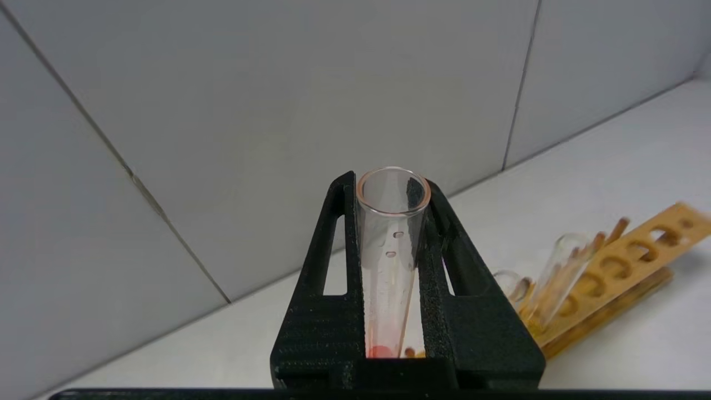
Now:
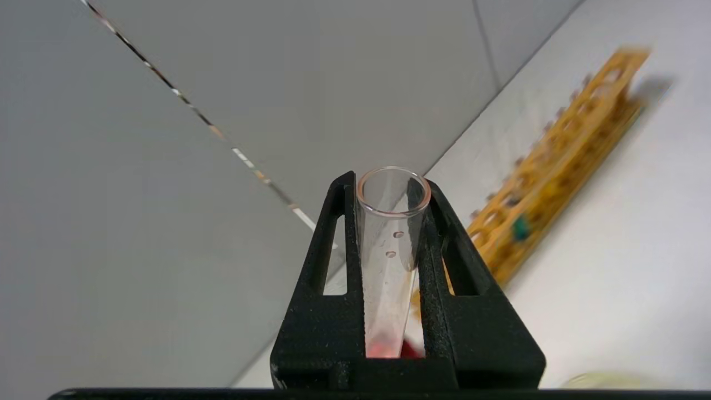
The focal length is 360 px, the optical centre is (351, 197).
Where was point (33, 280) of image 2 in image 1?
out of view
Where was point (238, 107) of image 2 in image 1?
[106, 46]
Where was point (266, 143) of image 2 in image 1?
[145, 121]
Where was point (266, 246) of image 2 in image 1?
[100, 263]
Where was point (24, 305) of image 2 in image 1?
out of view
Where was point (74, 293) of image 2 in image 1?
out of view
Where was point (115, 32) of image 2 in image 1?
out of view
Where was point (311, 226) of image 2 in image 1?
[185, 255]
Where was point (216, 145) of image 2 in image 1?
[41, 92]
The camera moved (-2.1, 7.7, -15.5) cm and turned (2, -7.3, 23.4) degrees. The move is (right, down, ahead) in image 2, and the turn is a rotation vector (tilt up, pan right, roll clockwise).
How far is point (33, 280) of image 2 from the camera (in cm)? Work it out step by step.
Same point in image 1: out of view, so can't triangulate
Estimated depth ≈ 35.2 cm
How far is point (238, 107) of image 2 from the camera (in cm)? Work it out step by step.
Same point in image 1: (106, 46)
Lens distortion: small
Without the rotation = (106, 46) rotated by (-2, 7.3, -23.4) degrees = (136, 162)
Parallax in x = 136 − 238 = -102 px
Pixels from centre = 136 − 351 = -215 px
Depth = (focal length × move right − pixels from centre × move ahead) / parallax = (360 × (-2.1) − (-215) × (-15.5)) / (-102) = (-756 − 3332.5) / (-102) = -4088.5 / (-102) = 40.1 cm
